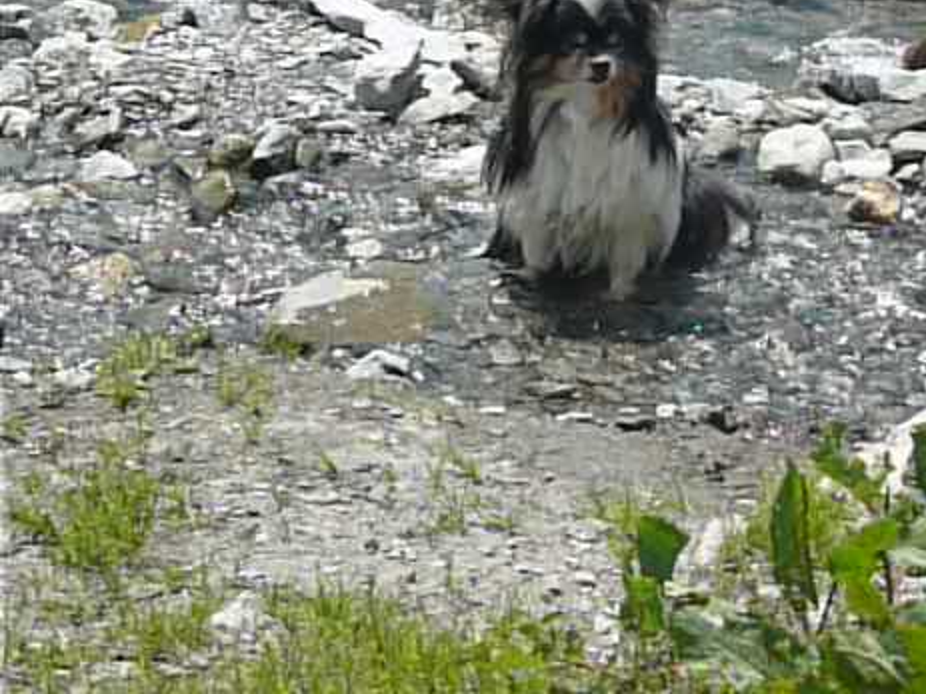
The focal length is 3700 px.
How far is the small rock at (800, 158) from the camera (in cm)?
581.5
